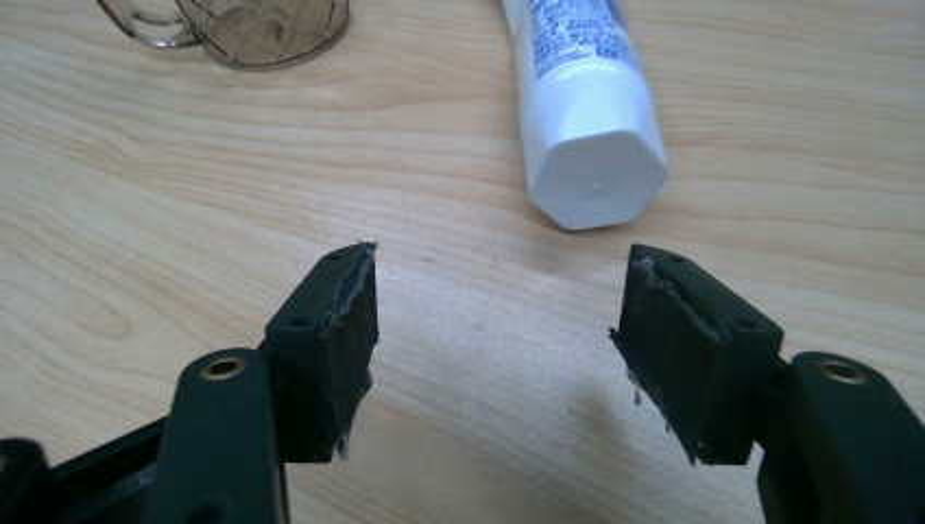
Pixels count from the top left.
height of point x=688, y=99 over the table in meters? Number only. 0.000
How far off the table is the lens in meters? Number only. 0.120
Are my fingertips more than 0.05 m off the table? nope
